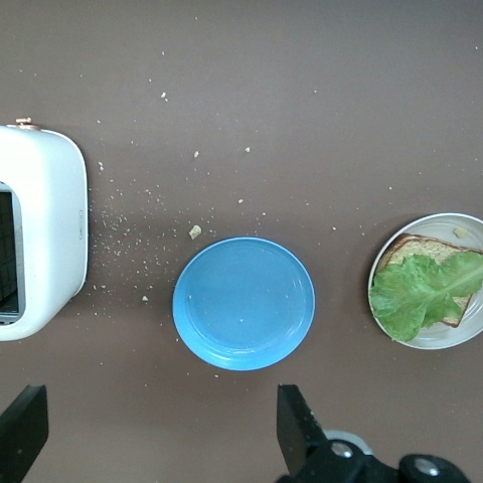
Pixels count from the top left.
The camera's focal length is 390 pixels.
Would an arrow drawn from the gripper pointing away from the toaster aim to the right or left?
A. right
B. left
A.
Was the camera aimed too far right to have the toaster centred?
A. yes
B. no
A.
